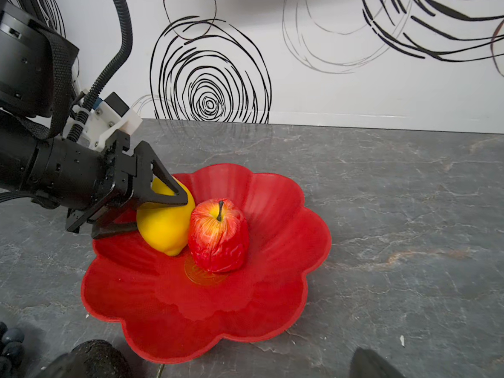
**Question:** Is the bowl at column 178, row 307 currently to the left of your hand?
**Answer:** yes

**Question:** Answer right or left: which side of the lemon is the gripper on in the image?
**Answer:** right

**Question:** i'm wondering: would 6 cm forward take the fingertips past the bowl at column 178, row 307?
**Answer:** no

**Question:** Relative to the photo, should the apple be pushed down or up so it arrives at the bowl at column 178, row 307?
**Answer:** down

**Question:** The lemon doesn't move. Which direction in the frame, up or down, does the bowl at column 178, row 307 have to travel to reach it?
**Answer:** up

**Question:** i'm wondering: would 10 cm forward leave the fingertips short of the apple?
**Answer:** yes

